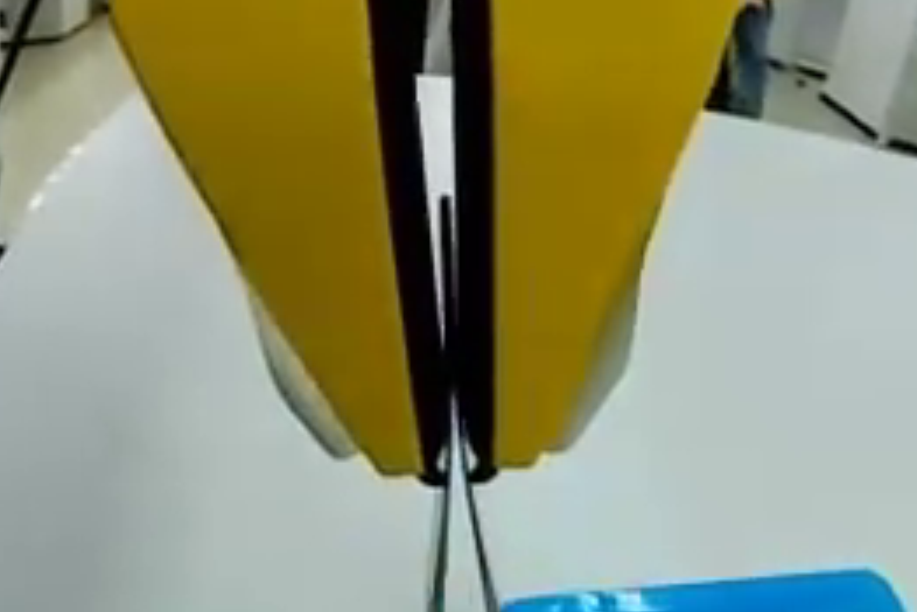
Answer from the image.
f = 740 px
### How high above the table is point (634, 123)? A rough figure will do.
Its height is 19 centimetres.

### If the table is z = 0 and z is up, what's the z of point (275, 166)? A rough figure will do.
It's 18 centimetres up.

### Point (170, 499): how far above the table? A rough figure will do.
It's 0 centimetres up.

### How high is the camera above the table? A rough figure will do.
It's 20 centimetres up.

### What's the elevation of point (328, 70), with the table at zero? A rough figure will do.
It's 19 centimetres up.

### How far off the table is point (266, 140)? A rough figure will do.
It's 18 centimetres up.

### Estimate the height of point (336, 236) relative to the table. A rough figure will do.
Its height is 17 centimetres.

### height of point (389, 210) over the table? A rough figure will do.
Its height is 18 centimetres.

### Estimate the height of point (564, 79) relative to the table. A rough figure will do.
Its height is 19 centimetres.

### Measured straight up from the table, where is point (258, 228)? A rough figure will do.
It's 17 centimetres up.

